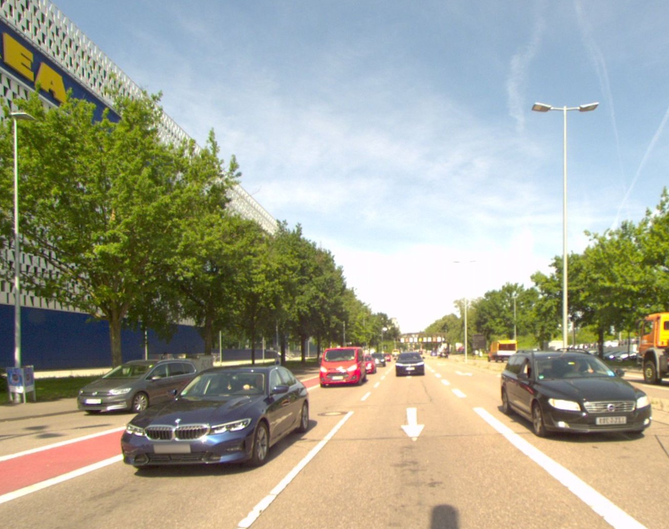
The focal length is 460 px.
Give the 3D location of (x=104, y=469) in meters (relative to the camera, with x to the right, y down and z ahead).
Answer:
(-3.59, 3.28, 7.47)

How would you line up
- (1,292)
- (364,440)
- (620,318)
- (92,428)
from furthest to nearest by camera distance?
(1,292) → (620,318) → (92,428) → (364,440)

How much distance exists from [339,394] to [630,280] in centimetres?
2251

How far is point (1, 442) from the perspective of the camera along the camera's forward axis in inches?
423

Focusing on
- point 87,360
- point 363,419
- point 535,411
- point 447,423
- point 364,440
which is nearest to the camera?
point 535,411

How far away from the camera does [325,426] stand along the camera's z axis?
1047cm

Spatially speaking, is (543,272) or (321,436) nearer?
(321,436)

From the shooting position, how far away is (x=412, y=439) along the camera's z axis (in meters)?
8.27

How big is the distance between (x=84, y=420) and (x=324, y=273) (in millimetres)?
40664

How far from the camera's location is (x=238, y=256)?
26.0 meters

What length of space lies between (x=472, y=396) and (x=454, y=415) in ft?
15.0

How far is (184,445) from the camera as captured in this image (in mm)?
5953

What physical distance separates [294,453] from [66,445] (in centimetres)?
517

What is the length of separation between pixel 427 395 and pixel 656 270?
19.9m

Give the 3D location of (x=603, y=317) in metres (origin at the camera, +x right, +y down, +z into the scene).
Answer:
(24.40, 4.48, 38.43)

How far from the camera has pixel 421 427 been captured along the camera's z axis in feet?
32.1

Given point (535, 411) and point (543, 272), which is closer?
point (535, 411)

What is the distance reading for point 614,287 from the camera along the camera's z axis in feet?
95.8

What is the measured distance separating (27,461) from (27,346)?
110ft

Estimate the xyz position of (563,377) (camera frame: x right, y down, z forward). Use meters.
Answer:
(4.94, 2.36, 9.02)

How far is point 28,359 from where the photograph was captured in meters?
37.2

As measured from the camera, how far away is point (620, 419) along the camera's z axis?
6473mm

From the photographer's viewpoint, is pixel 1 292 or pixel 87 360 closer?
pixel 1 292
